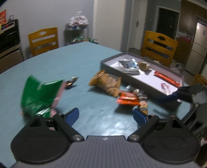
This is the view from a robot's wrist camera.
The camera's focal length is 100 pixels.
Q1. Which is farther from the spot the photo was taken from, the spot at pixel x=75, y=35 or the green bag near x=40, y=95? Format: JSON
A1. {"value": "spot at pixel x=75, y=35"}

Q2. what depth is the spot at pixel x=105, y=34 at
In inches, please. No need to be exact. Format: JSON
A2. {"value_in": 81}

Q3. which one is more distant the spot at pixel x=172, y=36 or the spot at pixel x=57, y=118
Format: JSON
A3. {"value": "spot at pixel x=172, y=36"}

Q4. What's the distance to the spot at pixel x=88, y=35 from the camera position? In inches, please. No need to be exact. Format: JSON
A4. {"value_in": 61}

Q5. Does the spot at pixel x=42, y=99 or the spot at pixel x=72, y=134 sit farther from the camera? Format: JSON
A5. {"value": "spot at pixel x=42, y=99"}

